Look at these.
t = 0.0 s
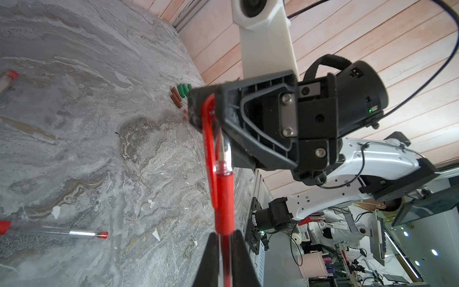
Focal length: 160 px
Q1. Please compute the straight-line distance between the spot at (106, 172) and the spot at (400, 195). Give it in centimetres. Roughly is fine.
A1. around 54 cm

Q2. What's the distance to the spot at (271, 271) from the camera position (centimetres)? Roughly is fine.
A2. around 54 cm

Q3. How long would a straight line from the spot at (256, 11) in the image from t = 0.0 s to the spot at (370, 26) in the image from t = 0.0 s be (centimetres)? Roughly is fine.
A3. around 73 cm

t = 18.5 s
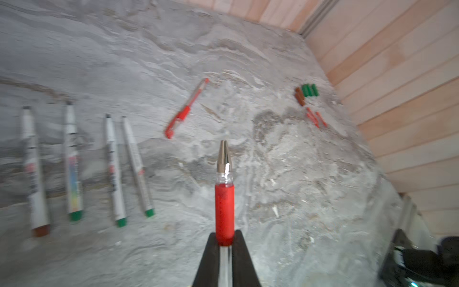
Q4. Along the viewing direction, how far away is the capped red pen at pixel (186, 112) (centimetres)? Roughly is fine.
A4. around 27 cm

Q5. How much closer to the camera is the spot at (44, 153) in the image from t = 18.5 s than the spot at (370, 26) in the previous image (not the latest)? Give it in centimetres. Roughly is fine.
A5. 39 cm

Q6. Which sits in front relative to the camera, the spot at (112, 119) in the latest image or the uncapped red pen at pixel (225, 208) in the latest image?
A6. the uncapped red pen at pixel (225, 208) in the latest image

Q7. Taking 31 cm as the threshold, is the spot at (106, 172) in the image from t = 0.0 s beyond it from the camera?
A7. no

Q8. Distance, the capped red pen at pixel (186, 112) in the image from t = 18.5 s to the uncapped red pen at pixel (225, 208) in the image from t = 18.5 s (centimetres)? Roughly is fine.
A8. around 21 cm

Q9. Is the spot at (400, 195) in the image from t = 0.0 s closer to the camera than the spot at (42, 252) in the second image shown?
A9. no

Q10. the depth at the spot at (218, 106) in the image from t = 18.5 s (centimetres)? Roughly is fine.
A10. around 32 cm

